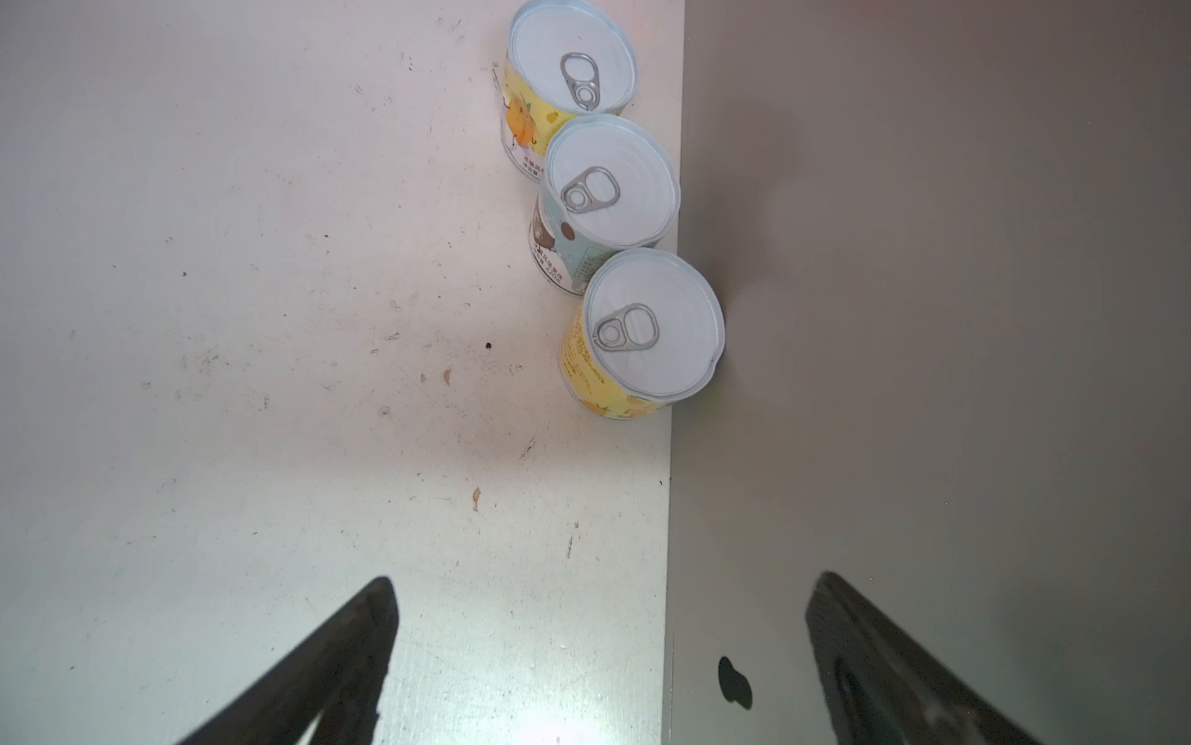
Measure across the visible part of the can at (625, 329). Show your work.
Real size ≈ 7.3 cm
Endpoints: (579, 306), (712, 373)
Size in the image = √((712 - 579)² + (373 - 306)²) = 149 px
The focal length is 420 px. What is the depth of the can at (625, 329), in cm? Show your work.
Distance = focal length × real size / size in the image = 420 × 7.3 / 149 = 20.6 cm
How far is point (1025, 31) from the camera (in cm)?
10.3
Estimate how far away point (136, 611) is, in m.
0.174
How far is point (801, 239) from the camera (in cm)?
17.2
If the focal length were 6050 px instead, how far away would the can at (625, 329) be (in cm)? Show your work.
Distance = focal length × real size / size in the image = 6050 × 7.3 / 149 = 296.4 cm
